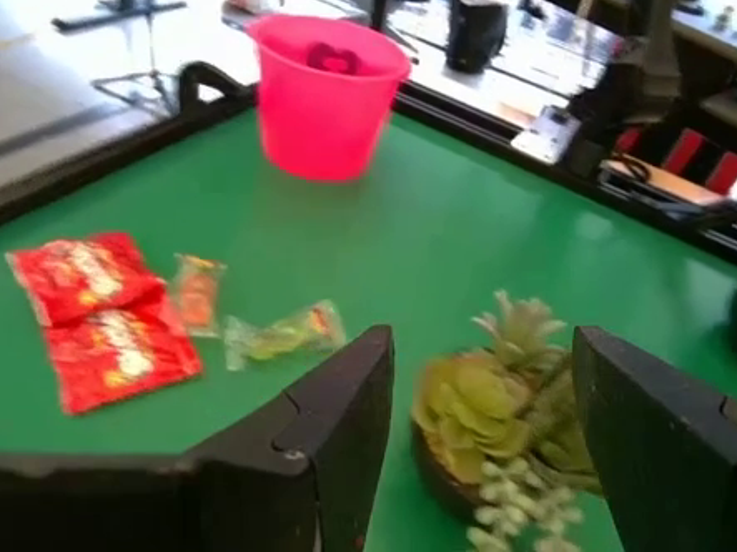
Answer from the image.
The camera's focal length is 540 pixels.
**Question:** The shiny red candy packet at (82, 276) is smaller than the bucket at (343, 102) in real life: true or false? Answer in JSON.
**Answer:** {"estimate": "true"}

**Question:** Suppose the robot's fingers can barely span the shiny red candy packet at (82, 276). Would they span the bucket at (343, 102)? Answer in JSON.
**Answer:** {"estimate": "no"}

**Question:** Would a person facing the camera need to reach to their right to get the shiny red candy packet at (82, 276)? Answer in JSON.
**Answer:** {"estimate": "yes"}

